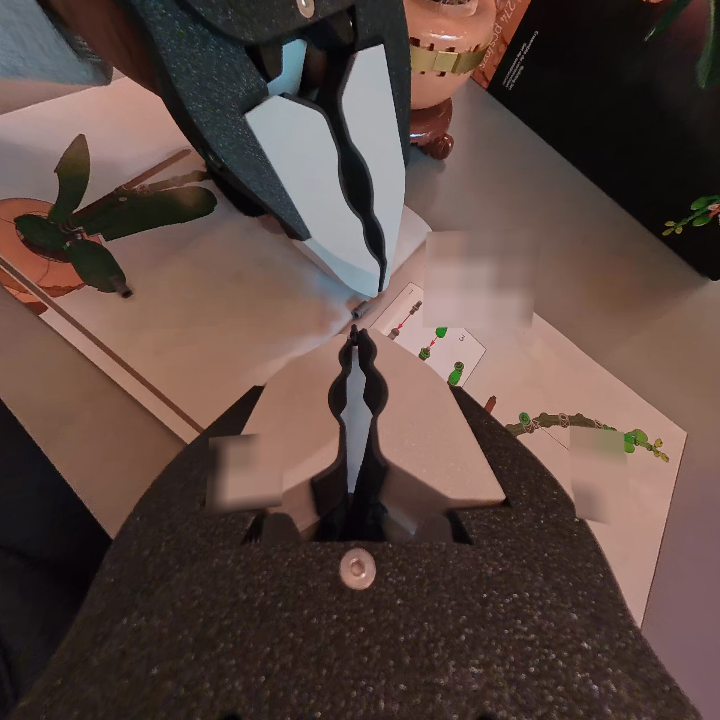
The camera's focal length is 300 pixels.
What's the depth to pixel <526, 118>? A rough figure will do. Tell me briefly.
About 25 cm.
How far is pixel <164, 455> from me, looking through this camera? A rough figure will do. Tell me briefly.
12 cm or so.
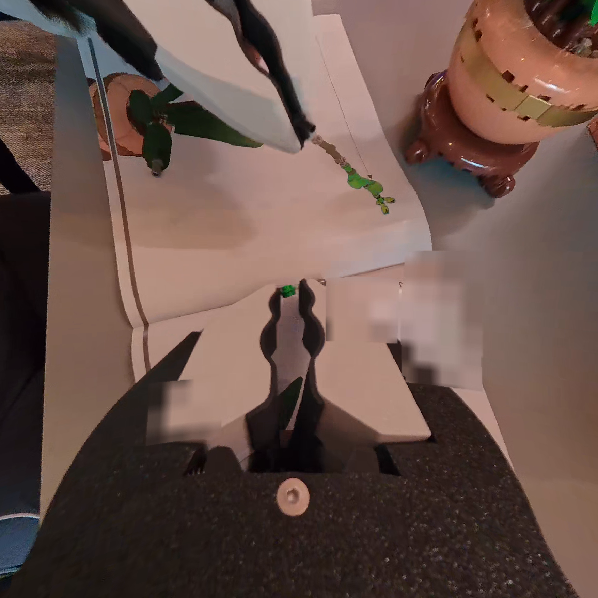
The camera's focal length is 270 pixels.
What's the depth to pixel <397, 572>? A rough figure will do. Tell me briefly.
About 4 cm.
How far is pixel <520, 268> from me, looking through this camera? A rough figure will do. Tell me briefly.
18 cm or so.
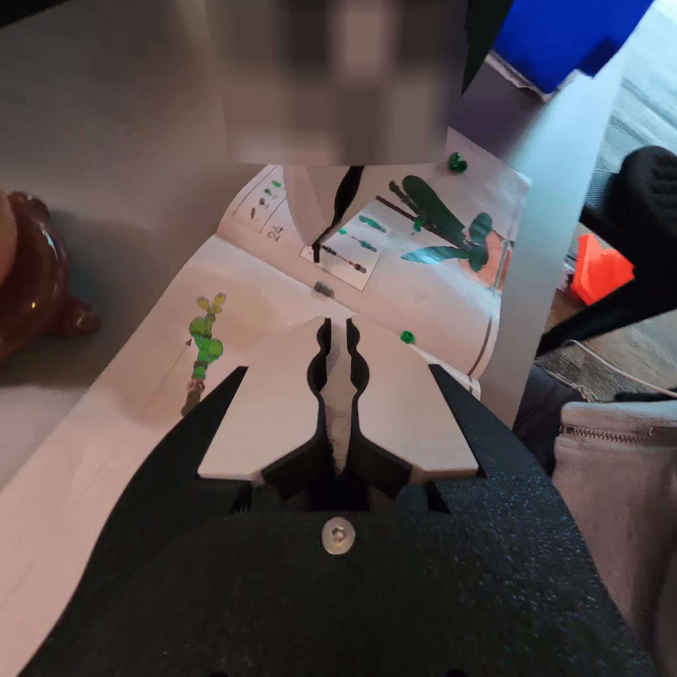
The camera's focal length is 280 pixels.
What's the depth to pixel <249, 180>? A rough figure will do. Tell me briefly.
About 17 cm.
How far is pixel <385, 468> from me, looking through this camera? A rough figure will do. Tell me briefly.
7 cm or so.
